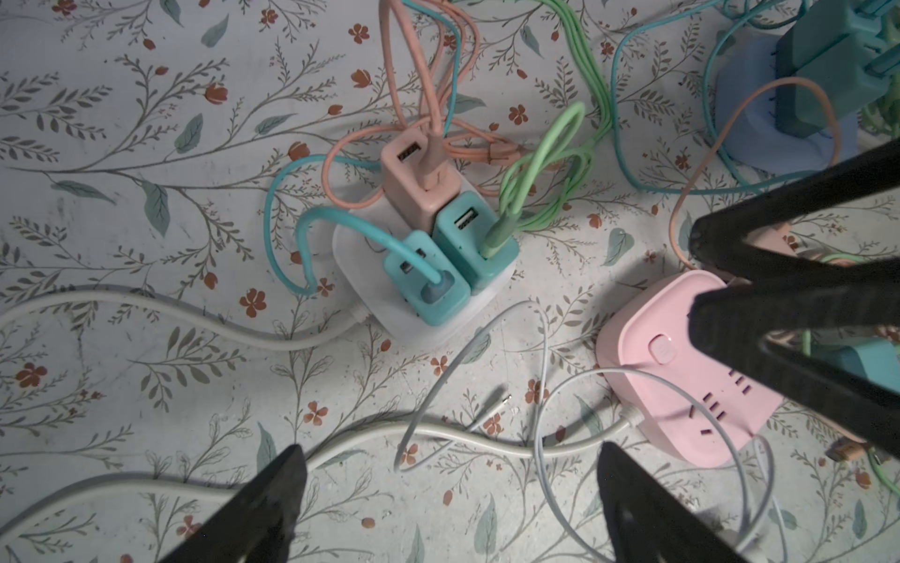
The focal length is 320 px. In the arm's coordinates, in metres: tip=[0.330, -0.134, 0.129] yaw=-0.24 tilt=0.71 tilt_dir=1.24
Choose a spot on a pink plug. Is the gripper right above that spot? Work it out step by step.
Pink plug: at (418, 190)
Going straight down, the gripper lands at: (432, 410)
Offset right in the image ≈ -0.011 m
Offset up in the image ≈ 0.103 m
Image right, in the arm's axes = (cos(yaw), sin(yaw)) = (cos(-0.24), sin(-0.24)) = (0.971, -0.238)
Image up, in the arm's axes = (-sin(yaw), cos(yaw)) = (0.238, 0.971)
Move = offset right × image right + offset up × image up = -0.011 × (0.971, -0.238) + 0.103 × (0.238, 0.971) = (0.014, 0.103) m
New position = tip + move = (0.330, -0.134) + (0.014, 0.103) = (0.344, -0.031) m
Length of the move = √(0.014² + 0.103²) = 0.104 m
Lined up (within 0.02 m)? 0.104 ≥ 0.02, so no
